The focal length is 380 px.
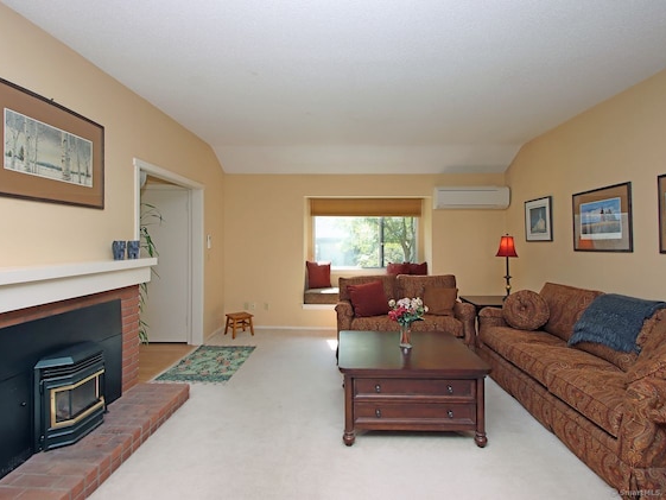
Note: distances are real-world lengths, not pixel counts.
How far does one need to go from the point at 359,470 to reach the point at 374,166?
421 centimetres

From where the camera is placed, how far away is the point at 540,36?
2.35 metres

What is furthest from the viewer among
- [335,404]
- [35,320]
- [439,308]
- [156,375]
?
[439,308]

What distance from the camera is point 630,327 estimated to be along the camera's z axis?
2692mm

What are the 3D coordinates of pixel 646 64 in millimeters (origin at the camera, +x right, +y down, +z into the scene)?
(2227, -1316, 2740)

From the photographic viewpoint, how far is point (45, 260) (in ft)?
7.46

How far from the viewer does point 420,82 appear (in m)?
3.04

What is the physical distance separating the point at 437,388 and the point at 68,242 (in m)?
2.58

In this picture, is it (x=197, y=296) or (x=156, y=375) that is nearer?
(x=156, y=375)

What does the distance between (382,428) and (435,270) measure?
141 inches

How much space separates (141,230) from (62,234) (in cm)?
188

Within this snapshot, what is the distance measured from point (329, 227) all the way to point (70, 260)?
444cm

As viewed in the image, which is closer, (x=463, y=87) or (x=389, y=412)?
(x=389, y=412)

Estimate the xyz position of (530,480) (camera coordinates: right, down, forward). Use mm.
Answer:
(1071, 1251, 2090)

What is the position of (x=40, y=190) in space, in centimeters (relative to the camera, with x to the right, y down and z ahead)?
(-171, -35, 224)

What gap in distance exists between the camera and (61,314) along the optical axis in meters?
2.35

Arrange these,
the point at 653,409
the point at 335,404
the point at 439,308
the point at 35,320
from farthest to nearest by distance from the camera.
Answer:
the point at 439,308, the point at 335,404, the point at 35,320, the point at 653,409

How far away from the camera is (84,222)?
2637mm

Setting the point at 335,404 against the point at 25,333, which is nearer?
the point at 25,333

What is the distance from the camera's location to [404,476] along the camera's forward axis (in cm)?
212

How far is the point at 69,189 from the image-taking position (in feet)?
8.12

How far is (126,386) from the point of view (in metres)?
3.04

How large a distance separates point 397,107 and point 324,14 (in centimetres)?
163
